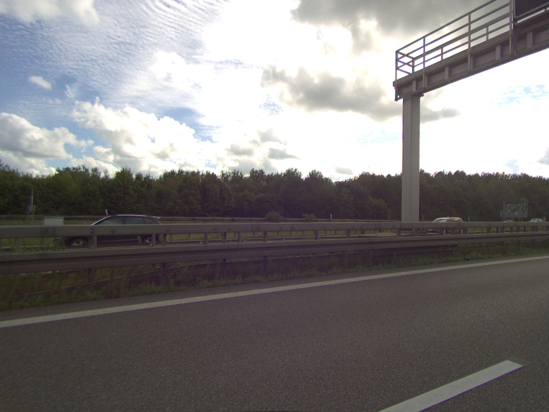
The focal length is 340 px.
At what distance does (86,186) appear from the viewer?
153 feet

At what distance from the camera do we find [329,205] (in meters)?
64.3

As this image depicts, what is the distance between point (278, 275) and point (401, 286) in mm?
2583

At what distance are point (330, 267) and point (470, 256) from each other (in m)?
5.87

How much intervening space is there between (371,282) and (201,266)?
3653 mm

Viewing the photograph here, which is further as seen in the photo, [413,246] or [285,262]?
[413,246]

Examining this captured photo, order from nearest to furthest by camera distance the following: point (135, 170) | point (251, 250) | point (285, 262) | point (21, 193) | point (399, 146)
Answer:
1. point (251, 250)
2. point (285, 262)
3. point (399, 146)
4. point (21, 193)
5. point (135, 170)

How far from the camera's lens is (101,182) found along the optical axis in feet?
158

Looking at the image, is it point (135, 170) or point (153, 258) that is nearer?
point (153, 258)

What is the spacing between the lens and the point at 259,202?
194ft

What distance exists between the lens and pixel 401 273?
793cm

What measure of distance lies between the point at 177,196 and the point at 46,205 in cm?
1708

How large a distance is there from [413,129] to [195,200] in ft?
143

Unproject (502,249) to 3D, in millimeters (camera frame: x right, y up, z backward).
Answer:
(8958, -1630, -13205)

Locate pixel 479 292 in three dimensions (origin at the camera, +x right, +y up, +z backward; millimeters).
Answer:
(3783, -1527, -6194)

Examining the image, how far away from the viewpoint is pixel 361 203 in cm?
6488

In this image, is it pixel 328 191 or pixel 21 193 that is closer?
pixel 21 193

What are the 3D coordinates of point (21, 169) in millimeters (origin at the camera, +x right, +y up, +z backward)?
(-38421, 5285, -51716)

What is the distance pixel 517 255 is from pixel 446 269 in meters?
4.67

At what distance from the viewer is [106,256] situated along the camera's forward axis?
608 centimetres

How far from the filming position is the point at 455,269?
28.4 feet

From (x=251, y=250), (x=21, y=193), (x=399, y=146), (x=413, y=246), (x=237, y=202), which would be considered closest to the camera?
(x=251, y=250)

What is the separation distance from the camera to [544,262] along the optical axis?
10.1 metres
